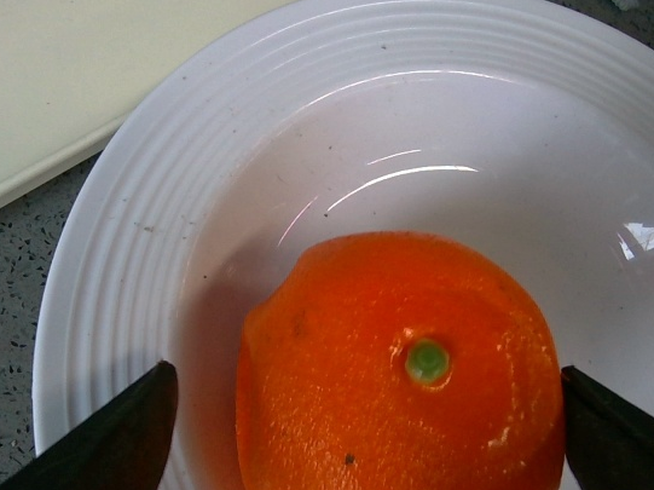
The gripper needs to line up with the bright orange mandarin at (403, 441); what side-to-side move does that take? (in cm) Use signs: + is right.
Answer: 0.6
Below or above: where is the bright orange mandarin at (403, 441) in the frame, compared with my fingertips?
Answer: below
